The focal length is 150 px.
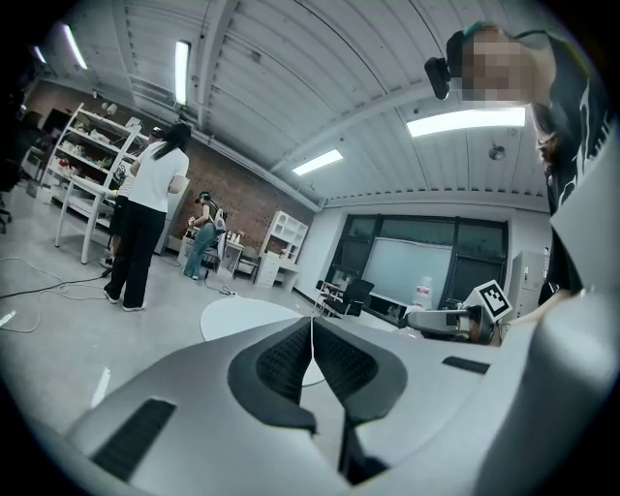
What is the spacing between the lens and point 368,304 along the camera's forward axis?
9.282ft

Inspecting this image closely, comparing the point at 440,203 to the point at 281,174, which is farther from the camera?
the point at 281,174

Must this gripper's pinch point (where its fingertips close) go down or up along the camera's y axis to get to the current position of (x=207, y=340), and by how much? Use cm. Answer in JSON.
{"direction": "down", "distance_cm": 17.8}

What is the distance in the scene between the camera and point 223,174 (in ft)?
9.494

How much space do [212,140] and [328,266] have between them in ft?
13.091

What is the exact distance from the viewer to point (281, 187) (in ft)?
11.811

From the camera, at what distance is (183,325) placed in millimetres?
947

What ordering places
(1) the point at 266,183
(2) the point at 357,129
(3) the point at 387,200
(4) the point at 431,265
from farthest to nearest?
(1) the point at 266,183
(3) the point at 387,200
(4) the point at 431,265
(2) the point at 357,129

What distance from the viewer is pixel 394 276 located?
2.663m

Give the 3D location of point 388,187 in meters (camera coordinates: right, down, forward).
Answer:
(1.595, -1.233, 2.664)

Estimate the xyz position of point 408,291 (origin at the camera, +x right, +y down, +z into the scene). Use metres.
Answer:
(1.819, 0.814, 2.384)

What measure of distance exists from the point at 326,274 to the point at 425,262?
2.310 m

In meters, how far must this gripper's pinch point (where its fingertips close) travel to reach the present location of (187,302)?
1.919

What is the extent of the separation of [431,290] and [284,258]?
3.376m

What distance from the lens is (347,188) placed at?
10.929ft

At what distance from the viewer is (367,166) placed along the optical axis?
7.682 ft

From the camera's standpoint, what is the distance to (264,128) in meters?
2.173

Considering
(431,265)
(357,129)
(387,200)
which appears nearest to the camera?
(357,129)

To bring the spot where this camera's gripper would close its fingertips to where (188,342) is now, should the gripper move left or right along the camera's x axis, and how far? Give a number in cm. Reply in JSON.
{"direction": "left", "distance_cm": 95.8}

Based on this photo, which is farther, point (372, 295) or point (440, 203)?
point (372, 295)

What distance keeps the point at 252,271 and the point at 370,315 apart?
2.884m

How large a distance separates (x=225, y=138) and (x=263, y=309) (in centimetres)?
390.9

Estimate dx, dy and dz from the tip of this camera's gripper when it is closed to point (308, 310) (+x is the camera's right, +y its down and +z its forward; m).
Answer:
(-0.055, 1.234, 2.745)

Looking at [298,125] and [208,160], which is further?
[208,160]

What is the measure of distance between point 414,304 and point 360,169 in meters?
2.484

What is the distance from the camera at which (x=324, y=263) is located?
367.8 centimetres

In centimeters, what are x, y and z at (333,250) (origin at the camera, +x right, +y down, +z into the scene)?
(60.3, 7.3, 382.2)
